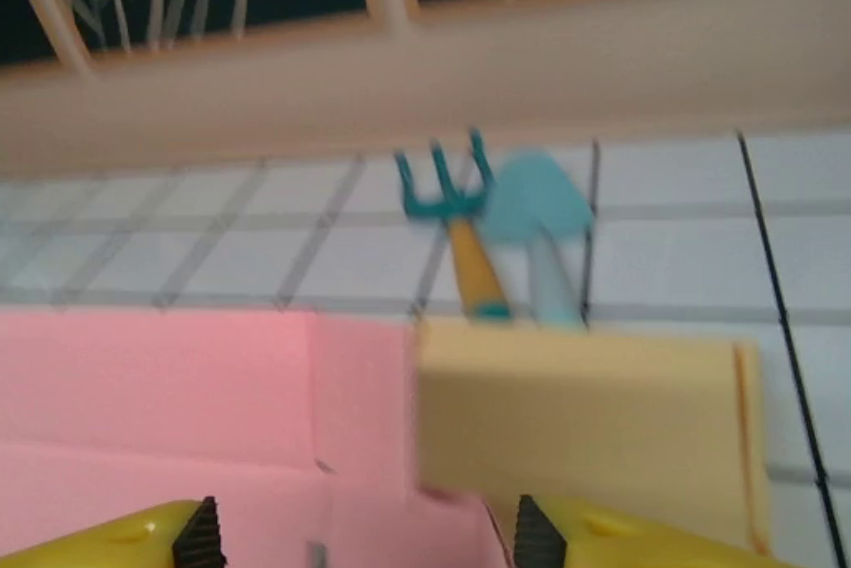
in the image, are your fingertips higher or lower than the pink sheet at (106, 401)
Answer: In the image, the fingertips appear lower than the pink sheet at (106, 401).
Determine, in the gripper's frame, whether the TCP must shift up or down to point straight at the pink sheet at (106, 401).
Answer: Move down.
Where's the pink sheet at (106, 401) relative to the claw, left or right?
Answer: From what I can see, left.
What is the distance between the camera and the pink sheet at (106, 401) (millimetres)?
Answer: 179 millimetres from the camera.
